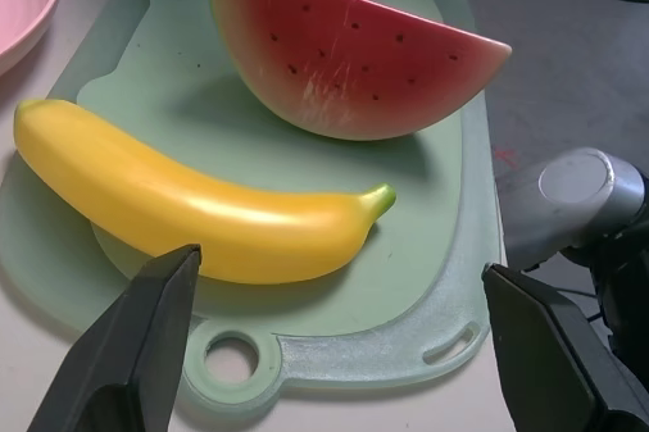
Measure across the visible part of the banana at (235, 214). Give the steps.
Physical size ~ 13.1 cm
Opposite edges: (24, 159), (361, 248)
Size in the image = sqrt((361 - 24)**2 + (248 - 159)**2) = 349 px
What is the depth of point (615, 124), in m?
1.43
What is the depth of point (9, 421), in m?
0.16
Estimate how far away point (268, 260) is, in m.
0.18
